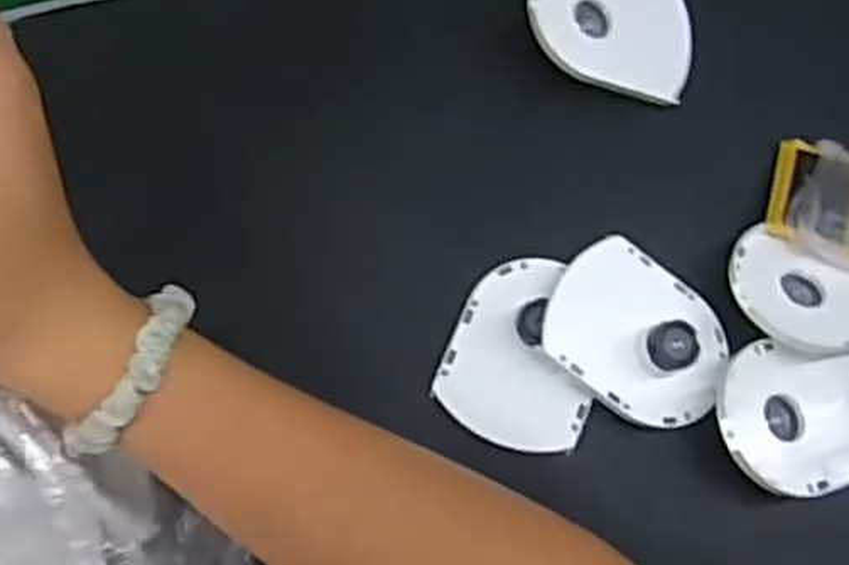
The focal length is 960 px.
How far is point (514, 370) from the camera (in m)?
0.368
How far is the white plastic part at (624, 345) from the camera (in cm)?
37.5
